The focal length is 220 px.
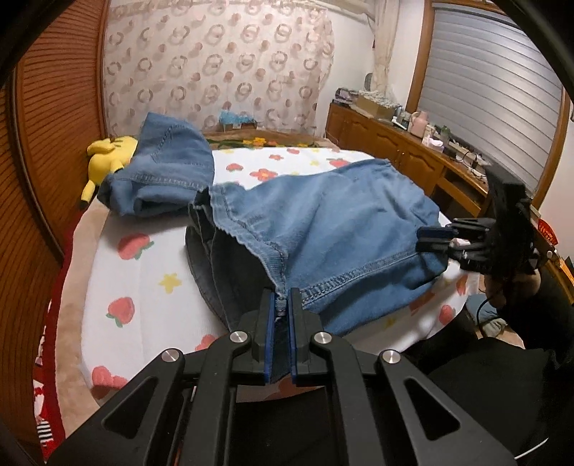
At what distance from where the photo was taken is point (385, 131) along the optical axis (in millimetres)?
1348

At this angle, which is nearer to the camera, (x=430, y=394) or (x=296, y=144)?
(x=430, y=394)

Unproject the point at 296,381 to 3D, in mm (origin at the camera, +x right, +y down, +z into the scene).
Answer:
(5, 51, 67)

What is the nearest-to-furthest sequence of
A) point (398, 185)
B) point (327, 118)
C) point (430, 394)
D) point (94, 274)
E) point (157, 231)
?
point (430, 394) → point (94, 274) → point (157, 231) → point (398, 185) → point (327, 118)

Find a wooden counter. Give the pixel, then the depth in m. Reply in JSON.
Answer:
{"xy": [412, 151], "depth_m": 1.178}

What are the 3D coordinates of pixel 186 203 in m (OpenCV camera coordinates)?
(-0.111, -0.042, 0.240)

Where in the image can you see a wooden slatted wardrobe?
(46, 143)

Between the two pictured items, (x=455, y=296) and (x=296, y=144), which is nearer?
(x=455, y=296)

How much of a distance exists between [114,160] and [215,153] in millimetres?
532

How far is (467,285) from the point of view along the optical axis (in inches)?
11.42

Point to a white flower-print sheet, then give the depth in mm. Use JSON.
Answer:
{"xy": [136, 286], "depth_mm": 175}

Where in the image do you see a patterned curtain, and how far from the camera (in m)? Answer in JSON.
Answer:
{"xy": [222, 64], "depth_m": 1.316}

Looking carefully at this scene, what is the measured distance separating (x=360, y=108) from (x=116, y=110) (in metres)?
2.05

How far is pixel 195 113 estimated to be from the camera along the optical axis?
1518 millimetres

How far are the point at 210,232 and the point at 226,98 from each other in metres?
1.82

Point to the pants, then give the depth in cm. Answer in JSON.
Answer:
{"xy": [169, 169], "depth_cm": 24.2}

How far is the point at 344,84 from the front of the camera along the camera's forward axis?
5.573 ft

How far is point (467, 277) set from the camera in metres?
0.29

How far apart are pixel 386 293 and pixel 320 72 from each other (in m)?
2.09

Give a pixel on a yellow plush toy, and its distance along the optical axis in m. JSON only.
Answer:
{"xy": [108, 153], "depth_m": 0.600}

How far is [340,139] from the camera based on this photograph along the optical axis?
1835mm

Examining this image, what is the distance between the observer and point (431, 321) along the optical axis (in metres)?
0.23

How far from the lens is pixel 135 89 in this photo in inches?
45.22
